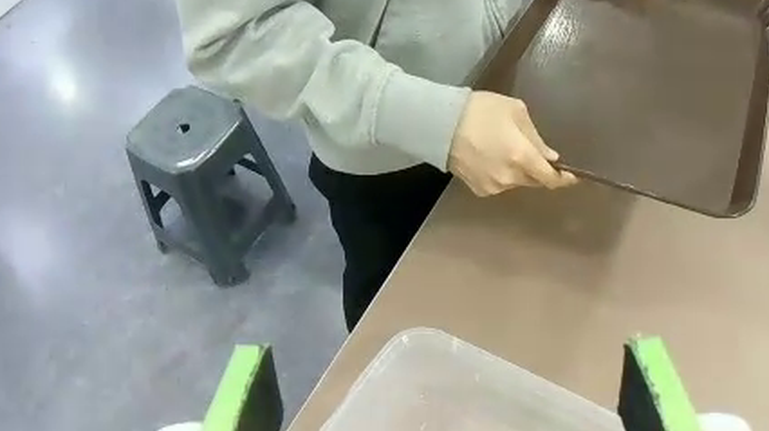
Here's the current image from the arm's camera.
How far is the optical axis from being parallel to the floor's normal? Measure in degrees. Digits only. 36
